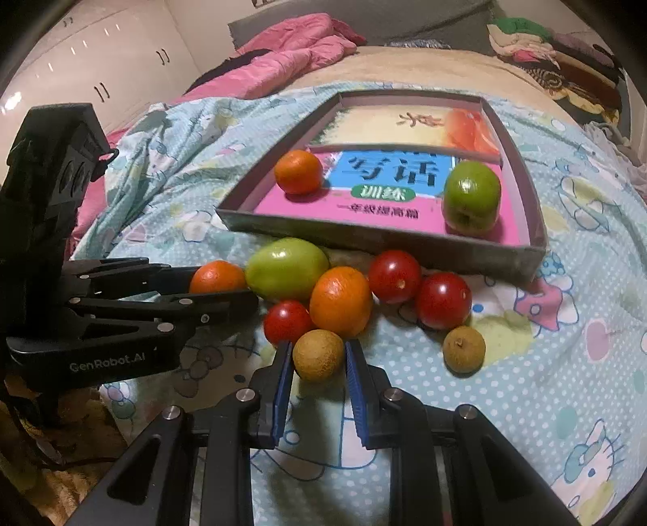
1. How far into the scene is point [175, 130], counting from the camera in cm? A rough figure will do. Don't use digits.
thirty-five centimetres
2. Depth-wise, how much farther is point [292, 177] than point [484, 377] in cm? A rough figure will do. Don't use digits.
nine centimetres
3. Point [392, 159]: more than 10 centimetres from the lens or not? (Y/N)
Y
